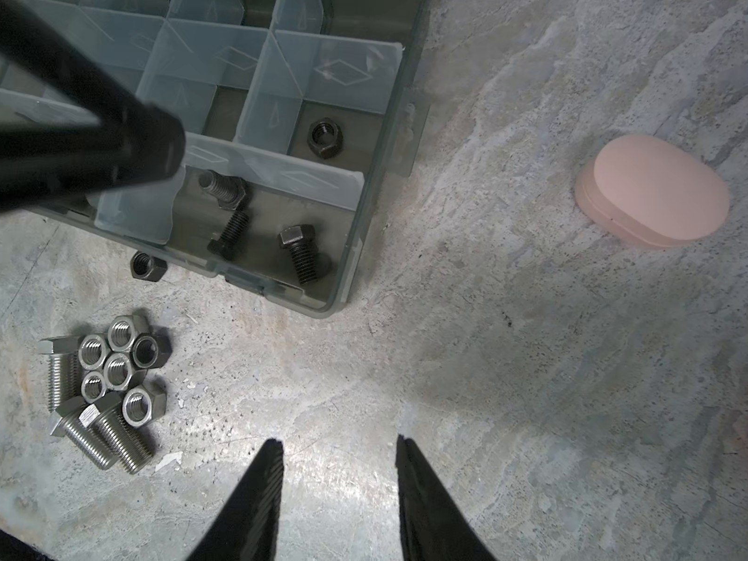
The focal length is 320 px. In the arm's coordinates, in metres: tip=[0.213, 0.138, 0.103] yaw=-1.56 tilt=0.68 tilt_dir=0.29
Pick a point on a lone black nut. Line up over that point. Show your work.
Lone black nut: at (147, 266)
Spot straight below the gripper: (367, 396)
Gap right in the picture ≈ -0.158 m
Gap up in the picture ≈ 0.081 m
Picture right, in the arm's axes = (cos(yaw), sin(yaw)) = (cos(-1.56), sin(-1.56)) = (0.011, -1.000)
Picture up, in the arm's axes = (-sin(yaw), cos(yaw)) = (1.000, 0.011)
Move = gap right × picture right + gap up × picture up = -0.158 × (0.011, -1.000) + 0.081 × (1.000, 0.011) = (0.079, 0.159) m
Goal = tip + move = (0.213, 0.138) + (0.079, 0.159) = (0.292, 0.297) m
Length of the move = √(0.079² + 0.159²) = 0.178 m
Lined up to begin with (within 0.02 m)? 0.178 ≥ 0.02, so no
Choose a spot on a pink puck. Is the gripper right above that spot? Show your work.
Pink puck: at (652, 190)
Spot straight below the gripper: (367, 396)
Gap right in the picture ≈ 0.141 m
Gap up in the picture ≈ 0.097 m
Picture right, in the arm's axes = (cos(yaw), sin(yaw)) = (cos(-1.56), sin(-1.56)) = (0.011, -1.000)
Picture up, in the arm's axes = (-sin(yaw), cos(yaw)) = (1.000, 0.011)
Move = gap right × picture right + gap up × picture up = 0.141 × (0.011, -1.000) + 0.097 × (1.000, 0.011) = (0.099, -0.140) m
Goal = tip + move = (0.213, 0.138) + (0.099, -0.140) = (0.312, -0.002) m
Length of the move = √(0.099² + (-0.140)²) = 0.171 m
Lined up (within 0.02 m)? 0.171 ≥ 0.02, so no
